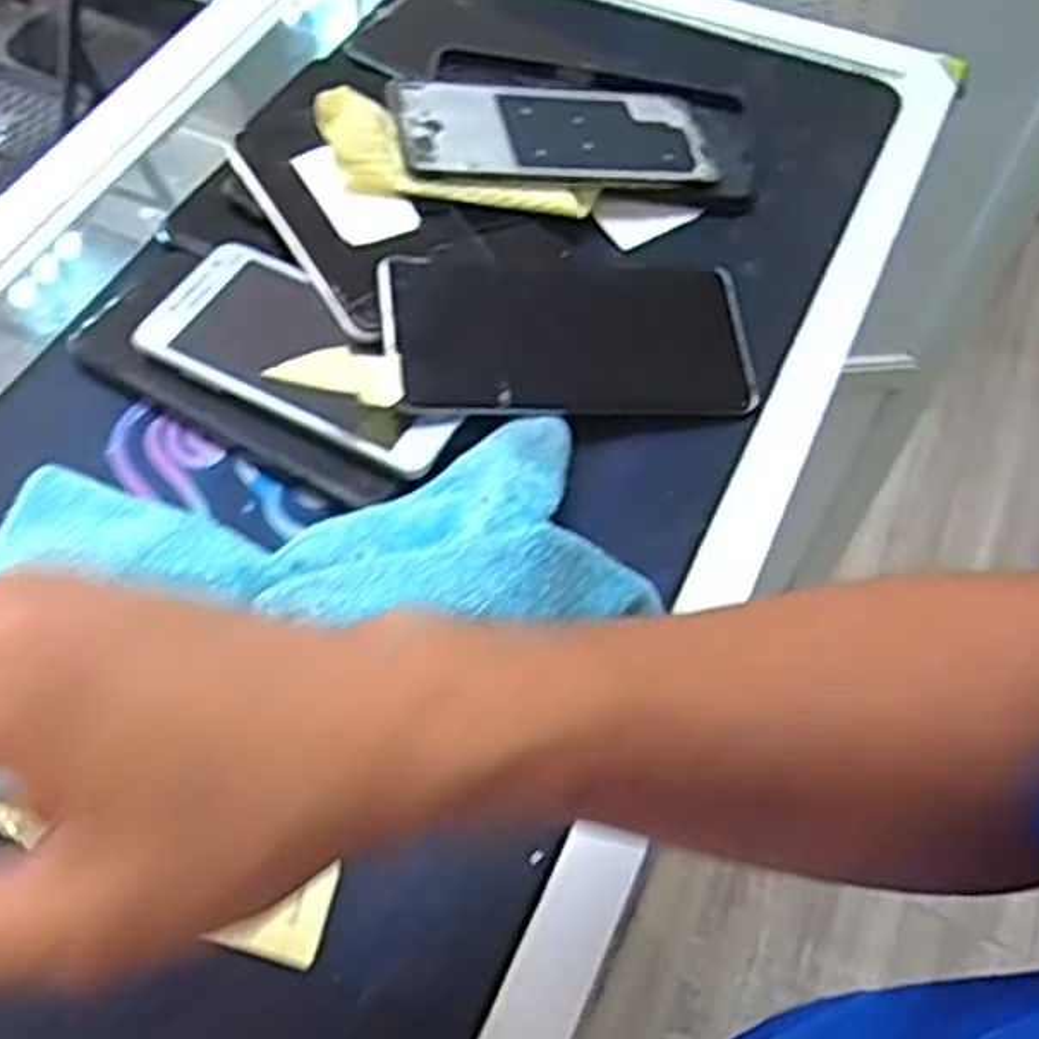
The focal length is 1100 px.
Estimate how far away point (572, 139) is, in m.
0.529
